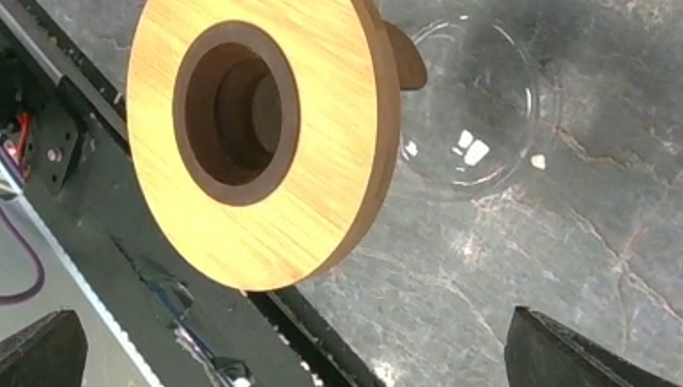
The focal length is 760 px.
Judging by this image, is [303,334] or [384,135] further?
[303,334]

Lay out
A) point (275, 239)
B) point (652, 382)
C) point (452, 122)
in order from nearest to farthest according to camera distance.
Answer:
point (652, 382), point (275, 239), point (452, 122)

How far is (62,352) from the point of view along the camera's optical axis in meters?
0.134

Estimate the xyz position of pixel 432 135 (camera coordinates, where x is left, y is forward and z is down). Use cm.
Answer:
(-4.4, 37.9, -2.8)

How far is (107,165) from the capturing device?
55.1cm

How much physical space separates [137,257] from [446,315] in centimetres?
25.1

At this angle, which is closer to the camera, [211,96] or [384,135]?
[384,135]

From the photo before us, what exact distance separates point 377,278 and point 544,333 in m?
0.279

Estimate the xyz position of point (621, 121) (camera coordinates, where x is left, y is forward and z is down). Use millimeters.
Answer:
(-115, 322, -29)

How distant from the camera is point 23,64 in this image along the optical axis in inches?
23.31

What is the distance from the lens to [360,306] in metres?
0.419

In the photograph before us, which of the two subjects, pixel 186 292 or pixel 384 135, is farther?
pixel 186 292

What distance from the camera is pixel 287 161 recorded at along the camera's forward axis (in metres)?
0.241

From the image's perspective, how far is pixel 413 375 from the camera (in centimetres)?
40.0

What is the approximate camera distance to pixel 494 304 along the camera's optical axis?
0.366m

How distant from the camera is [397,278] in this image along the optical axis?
40.0cm

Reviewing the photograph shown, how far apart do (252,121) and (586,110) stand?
0.146 meters

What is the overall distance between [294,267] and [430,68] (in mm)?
165

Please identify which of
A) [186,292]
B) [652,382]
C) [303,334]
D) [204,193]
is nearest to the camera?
[652,382]

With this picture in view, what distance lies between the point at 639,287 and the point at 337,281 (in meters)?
0.164

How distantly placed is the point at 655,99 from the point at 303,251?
16.4 centimetres

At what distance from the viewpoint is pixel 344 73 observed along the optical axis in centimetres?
22.5

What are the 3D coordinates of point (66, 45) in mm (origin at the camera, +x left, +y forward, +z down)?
(210, 577, -113)
